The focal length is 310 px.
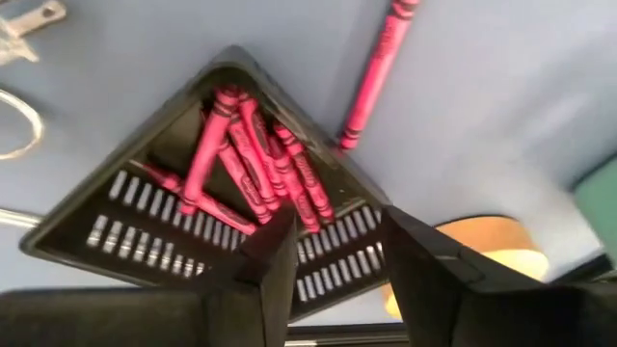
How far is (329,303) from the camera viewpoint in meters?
0.193

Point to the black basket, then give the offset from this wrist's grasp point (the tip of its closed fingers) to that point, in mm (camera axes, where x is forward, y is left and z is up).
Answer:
[126,240], offset (38, 96, -13)

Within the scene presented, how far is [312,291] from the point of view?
19.9 centimetres

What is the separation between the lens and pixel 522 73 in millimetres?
155

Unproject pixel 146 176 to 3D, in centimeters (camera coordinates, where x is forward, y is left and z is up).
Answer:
(16.1, 8.3, -0.2)

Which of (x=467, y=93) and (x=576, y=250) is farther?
(x=576, y=250)

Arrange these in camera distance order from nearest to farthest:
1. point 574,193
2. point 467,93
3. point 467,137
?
point 467,93 → point 467,137 → point 574,193

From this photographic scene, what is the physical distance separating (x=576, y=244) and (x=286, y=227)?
0.360 meters

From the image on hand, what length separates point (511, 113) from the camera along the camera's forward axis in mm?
173

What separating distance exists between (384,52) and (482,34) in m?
0.047

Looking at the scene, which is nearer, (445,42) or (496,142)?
(445,42)

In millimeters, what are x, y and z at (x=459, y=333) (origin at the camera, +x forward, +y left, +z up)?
(61, -30, -31)

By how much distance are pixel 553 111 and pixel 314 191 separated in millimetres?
143

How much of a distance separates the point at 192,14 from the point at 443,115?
0.130 meters

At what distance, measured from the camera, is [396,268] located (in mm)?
91

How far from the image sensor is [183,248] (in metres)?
0.168

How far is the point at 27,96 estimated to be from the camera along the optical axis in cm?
12.8

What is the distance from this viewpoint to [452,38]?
13.6cm
